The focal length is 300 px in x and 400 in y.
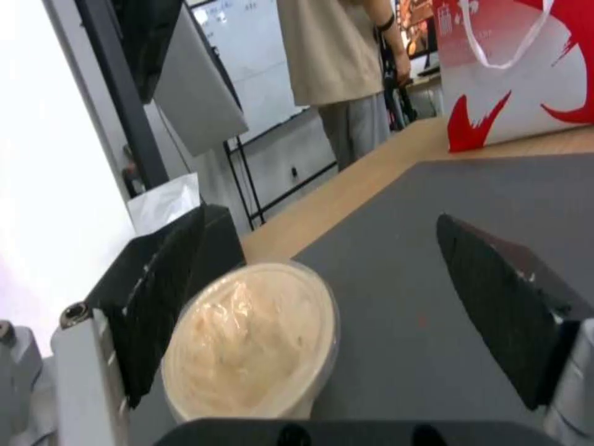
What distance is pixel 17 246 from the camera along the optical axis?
1.806 ft

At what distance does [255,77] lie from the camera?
2.766 m

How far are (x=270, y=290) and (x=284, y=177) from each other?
2.827 metres

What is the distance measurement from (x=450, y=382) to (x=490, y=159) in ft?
1.309

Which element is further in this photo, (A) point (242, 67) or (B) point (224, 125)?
(A) point (242, 67)

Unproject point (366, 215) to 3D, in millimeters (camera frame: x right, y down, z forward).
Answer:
(129, -12, 554)

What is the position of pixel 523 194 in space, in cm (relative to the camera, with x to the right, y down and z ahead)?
(30.0, -2.9, 39.4)

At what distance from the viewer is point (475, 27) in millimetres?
487

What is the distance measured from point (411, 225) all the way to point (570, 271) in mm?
203

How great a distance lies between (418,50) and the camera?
1.677m

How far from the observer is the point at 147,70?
0.851m

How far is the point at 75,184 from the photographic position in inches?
22.95

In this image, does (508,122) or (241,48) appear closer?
(508,122)

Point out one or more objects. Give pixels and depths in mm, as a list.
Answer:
- bowl (250, 343): 332 mm

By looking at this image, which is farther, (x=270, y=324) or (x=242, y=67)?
(x=242, y=67)

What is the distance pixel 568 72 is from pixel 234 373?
565 mm

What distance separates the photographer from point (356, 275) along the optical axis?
1.350 ft

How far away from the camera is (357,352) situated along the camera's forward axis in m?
0.303
